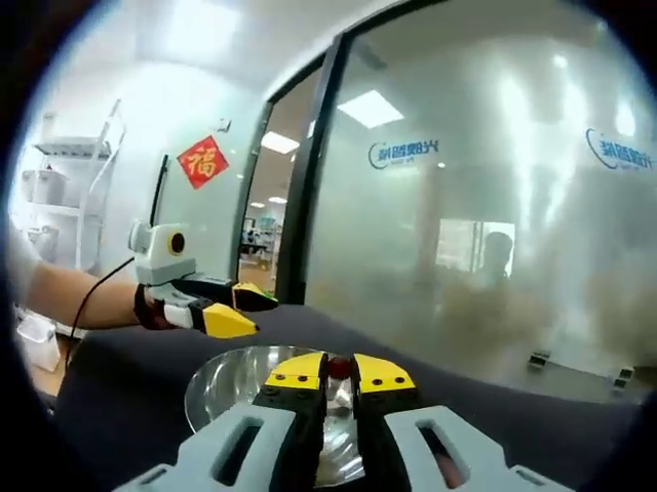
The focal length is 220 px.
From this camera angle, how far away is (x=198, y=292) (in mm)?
213

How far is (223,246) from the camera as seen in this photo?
1558 mm

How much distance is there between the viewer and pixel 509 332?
0.33 m

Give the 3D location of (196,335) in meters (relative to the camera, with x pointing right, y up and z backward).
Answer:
(-0.303, -0.181, -0.367)

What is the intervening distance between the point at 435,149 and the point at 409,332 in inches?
19.21

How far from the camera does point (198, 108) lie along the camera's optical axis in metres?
1.24

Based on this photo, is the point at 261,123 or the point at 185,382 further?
the point at 261,123

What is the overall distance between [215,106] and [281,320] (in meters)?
1.85

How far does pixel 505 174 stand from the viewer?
1.168ft

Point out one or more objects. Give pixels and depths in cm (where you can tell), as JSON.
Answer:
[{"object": "small red candy", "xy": [337, 363], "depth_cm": 10.6}, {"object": "metal bowl", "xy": [221, 381], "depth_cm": 17.0}, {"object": "dark table", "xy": [113, 400]}]

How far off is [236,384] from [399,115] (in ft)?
2.48

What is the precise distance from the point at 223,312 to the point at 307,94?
1.65 metres

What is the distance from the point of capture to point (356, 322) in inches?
25.54

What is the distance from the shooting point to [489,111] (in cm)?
36.3

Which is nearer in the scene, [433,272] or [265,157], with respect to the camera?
[433,272]

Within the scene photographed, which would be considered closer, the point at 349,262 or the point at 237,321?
the point at 237,321

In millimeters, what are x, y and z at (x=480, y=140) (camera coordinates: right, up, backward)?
(346, 269, -392)

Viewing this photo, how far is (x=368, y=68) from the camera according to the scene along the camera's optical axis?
27.05 inches
